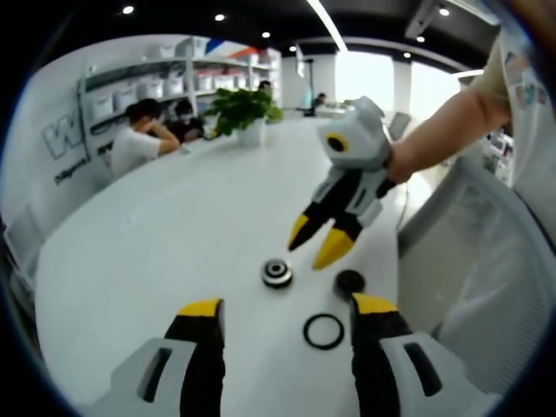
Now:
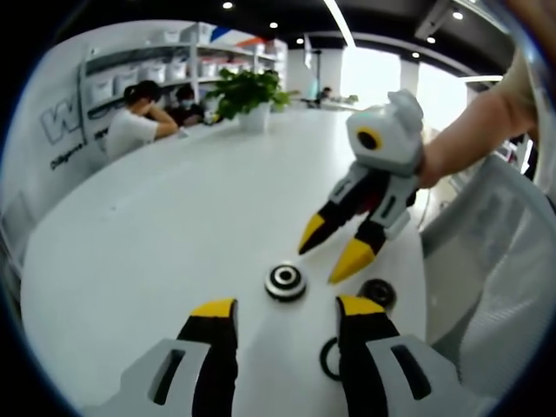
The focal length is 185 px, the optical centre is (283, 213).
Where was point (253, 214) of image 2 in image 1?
[251, 223]
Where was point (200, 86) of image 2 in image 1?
[197, 99]
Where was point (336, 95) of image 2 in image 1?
[331, 100]
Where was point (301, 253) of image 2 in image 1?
[290, 249]
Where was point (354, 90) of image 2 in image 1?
[348, 95]
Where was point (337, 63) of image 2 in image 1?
[330, 69]
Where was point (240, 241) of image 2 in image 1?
[241, 244]
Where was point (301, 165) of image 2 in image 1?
[293, 177]
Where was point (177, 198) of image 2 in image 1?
[187, 212]
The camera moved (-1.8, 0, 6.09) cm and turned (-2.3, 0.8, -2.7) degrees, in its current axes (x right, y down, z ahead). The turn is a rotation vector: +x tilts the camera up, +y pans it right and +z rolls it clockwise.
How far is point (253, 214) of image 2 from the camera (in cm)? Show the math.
In image 1: (251, 223)
Lens distortion: small
Without the rotation = (251, 223) rotated by (2.3, -0.8, 2.7) degrees = (248, 214)
Parallax in x = 248 - 253 = -5 px, too small to triangulate
Depth by eye ≈ 28.6 cm
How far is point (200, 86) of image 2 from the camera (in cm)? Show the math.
In image 1: (197, 99)
Lens distortion: too large to triangulate
Depth by eye ≈ 200.4 cm
